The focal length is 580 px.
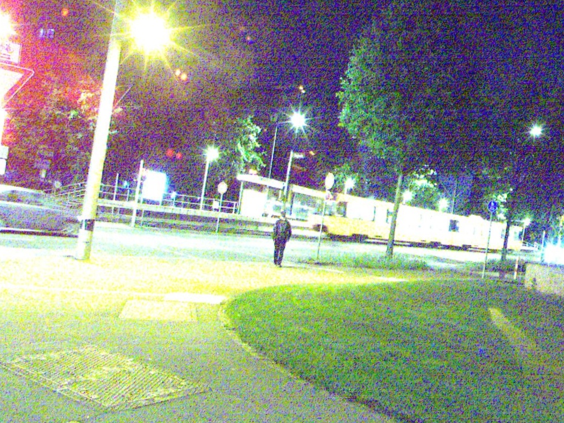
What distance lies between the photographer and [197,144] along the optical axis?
62567mm

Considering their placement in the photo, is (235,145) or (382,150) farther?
(235,145)

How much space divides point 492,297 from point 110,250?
552 inches

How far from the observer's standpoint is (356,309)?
7722mm

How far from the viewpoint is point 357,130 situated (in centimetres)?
2571

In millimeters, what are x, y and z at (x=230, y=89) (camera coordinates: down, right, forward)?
(-11532, -4772, 59210)

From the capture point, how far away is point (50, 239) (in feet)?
65.0

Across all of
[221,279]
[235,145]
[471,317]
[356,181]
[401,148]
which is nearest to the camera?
[471,317]

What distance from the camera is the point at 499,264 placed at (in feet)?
115

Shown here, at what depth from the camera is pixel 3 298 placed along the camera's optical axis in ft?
27.1

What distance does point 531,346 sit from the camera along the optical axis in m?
5.56

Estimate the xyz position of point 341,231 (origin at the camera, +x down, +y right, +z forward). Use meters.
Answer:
(1.49, 4.56, 43.58)

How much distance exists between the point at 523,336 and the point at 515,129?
105 feet

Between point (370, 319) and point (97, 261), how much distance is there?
9.43 metres

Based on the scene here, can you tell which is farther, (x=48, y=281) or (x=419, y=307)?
(x=48, y=281)

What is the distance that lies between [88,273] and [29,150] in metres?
46.3

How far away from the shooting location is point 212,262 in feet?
58.1

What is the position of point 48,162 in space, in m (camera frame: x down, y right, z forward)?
(-4.87, -24.13, 66.22)

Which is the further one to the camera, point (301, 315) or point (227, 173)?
point (227, 173)

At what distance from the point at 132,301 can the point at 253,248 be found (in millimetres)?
18676

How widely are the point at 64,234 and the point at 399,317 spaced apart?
16.4 m

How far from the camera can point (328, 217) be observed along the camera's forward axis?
140 ft

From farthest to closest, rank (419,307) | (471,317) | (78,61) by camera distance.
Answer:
(78,61)
(419,307)
(471,317)
